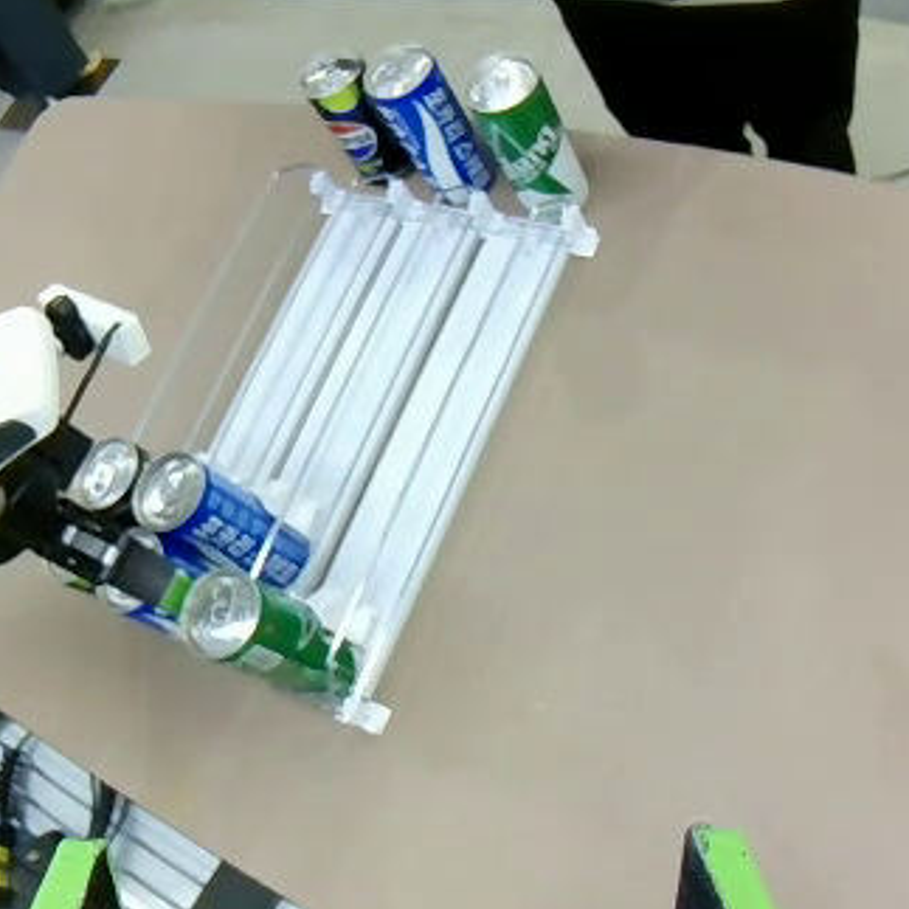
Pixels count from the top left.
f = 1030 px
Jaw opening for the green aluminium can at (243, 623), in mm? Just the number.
47
